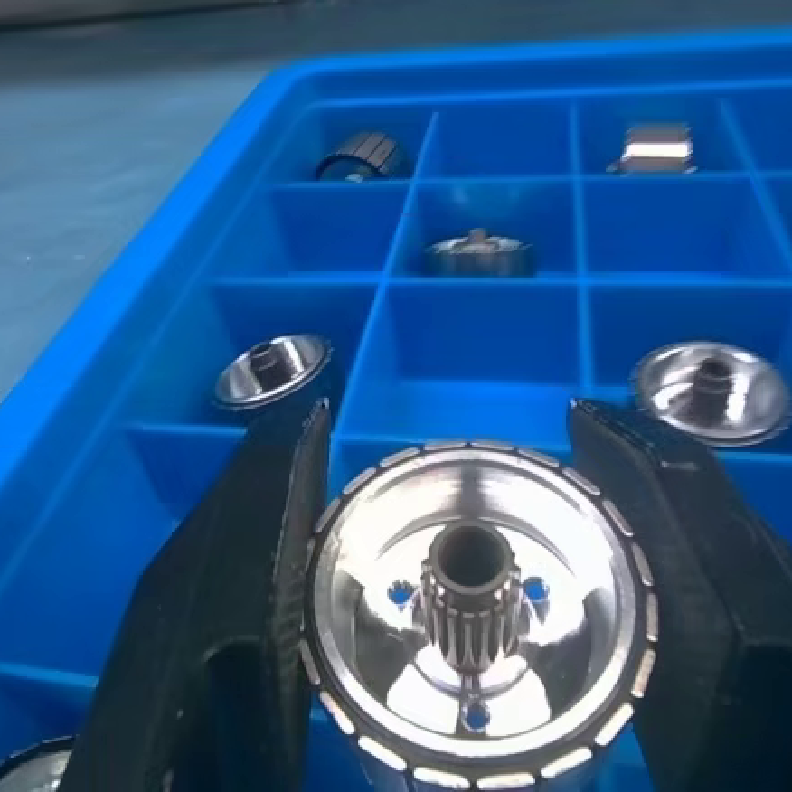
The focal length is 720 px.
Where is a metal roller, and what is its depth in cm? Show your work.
Location: (469, 608)
Edges: (304, 617), (657, 617)
Span in pixels = 657 - 304 = 353 px
Real span ≈ 3.7 cm
Depth = focal length · real span / span in pixels = 720 · 3.7 / 353 = 7.5 cm
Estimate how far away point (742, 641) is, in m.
0.060
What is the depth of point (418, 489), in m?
0.088
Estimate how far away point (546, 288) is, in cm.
17.3
